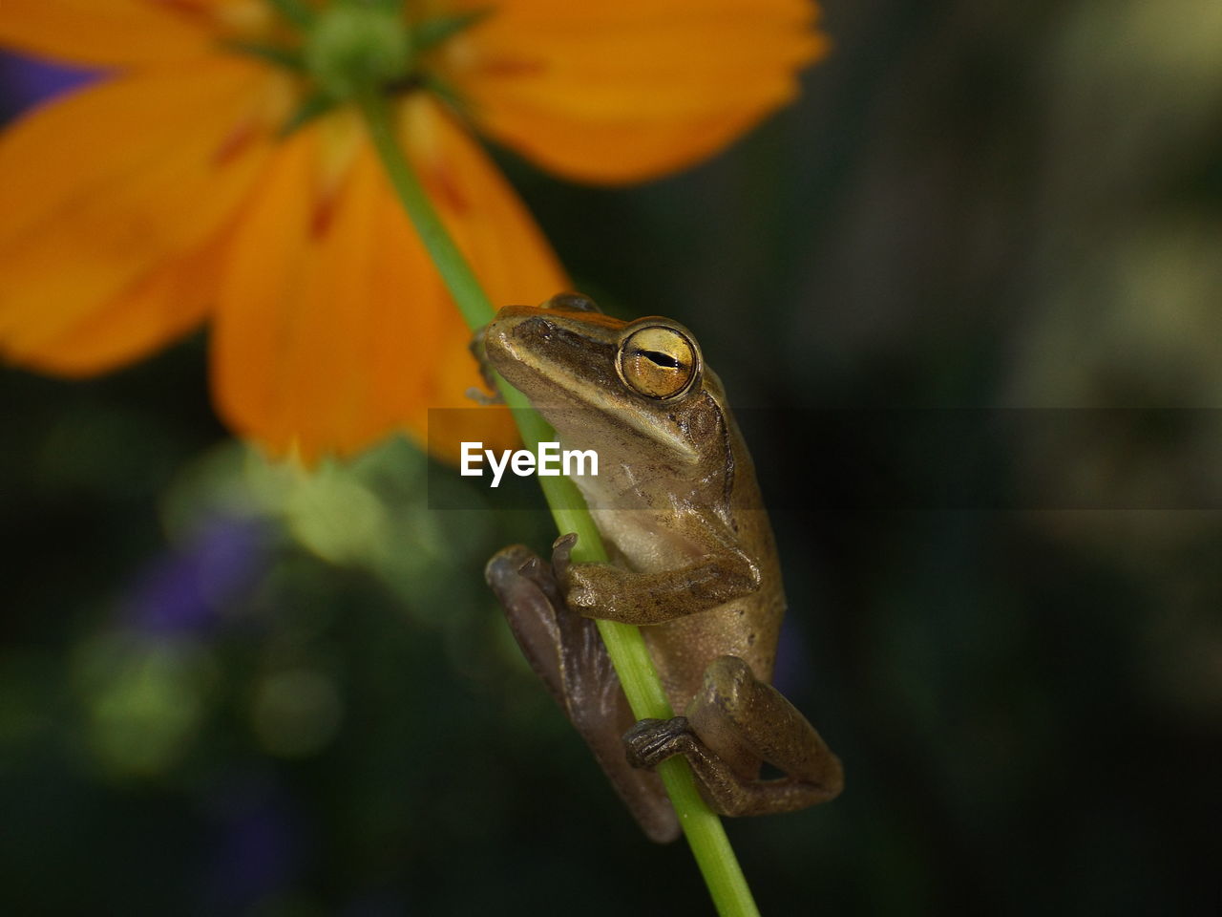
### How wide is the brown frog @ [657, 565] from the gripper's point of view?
Approximately 1.8 cm.

